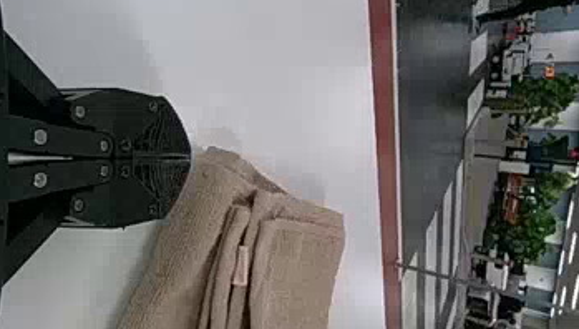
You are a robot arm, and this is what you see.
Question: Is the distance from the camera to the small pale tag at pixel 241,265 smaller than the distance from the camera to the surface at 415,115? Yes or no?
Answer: Yes

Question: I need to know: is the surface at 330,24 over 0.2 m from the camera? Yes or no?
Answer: Yes

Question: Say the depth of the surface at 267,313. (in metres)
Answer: 0.29

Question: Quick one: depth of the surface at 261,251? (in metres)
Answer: 0.27

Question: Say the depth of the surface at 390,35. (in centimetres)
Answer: 284

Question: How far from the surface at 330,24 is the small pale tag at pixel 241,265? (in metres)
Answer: 0.27

